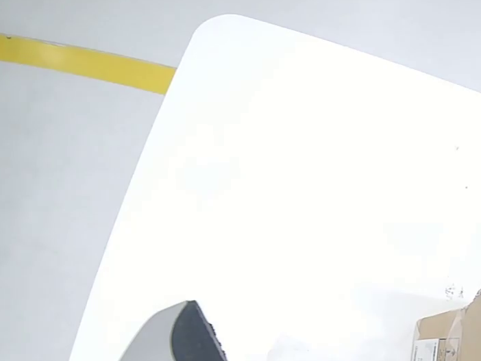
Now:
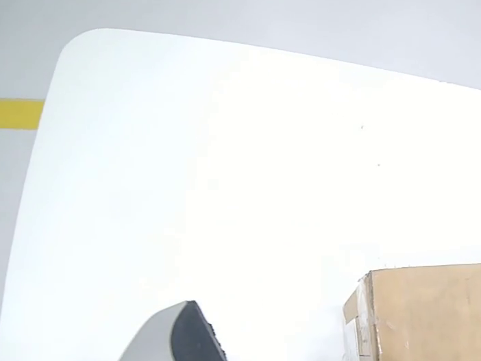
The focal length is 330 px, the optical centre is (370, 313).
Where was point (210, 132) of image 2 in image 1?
[318, 130]
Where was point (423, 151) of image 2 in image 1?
out of view
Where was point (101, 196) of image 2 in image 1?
[210, 172]
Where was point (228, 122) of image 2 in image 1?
[336, 123]
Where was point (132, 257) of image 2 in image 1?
[227, 234]
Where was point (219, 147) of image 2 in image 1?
[324, 145]
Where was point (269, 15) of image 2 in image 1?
[376, 15]
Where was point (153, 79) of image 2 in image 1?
[276, 70]
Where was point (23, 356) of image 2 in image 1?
[114, 302]
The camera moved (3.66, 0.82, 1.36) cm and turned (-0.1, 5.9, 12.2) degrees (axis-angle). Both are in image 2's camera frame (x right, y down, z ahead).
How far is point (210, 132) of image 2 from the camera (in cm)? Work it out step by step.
In image 1: (318, 130)
Lens distortion: too large to triangulate
Depth by eye ≈ 37.3 cm
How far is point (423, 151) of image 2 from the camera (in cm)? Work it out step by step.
In image 1: out of view, so can't triangulate
Depth by eye ≈ 42.7 cm
